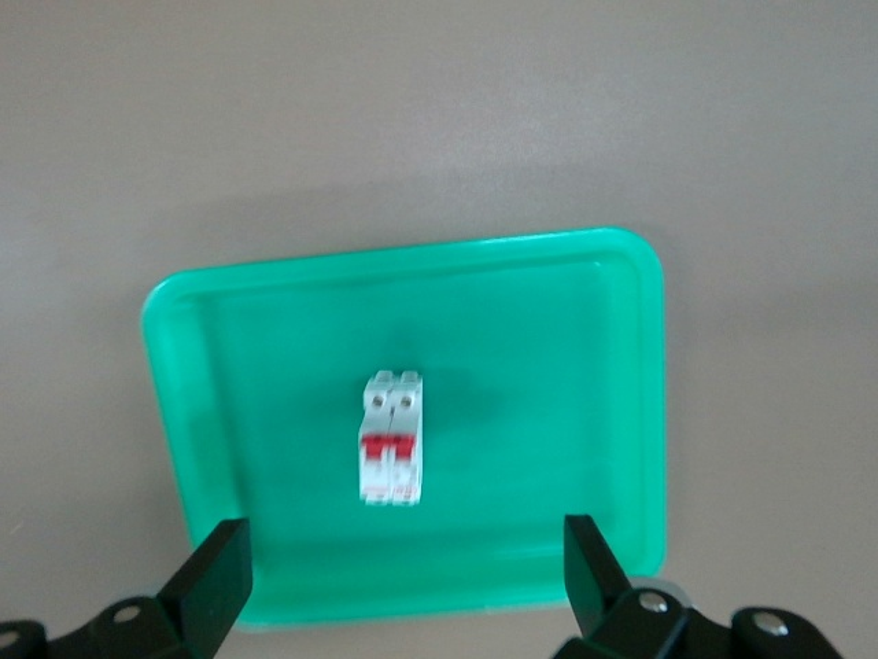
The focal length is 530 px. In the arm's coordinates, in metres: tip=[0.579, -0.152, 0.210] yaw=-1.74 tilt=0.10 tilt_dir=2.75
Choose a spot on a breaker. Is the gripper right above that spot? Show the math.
Breaker: pixel (390, 438)
Where the gripper would land: (430, 352)
Error right in the image ≈ -0.022 m
Error up in the image ≈ -0.035 m
Image right, in the arm's axes = (cos(yaw), sin(yaw)) = (cos(-1.74), sin(-1.74)) = (-0.168, -0.986)
Image up, in the arm's axes = (-sin(yaw), cos(yaw)) = (0.986, -0.168)
Move = error right * image right + error up * image up = -0.022 * (-0.168, -0.986) + (-0.035) * (0.986, -0.168) = (-0.031, 0.028) m
Target = tip + move = (0.579, -0.152) + (-0.031, 0.028) = (0.548, -0.124) m
Length of the move = sqrt((-0.031)^2 + 0.028^2) = 0.042 m
Lined up (within 0.02 m)? 0.042 >= 0.02, so no
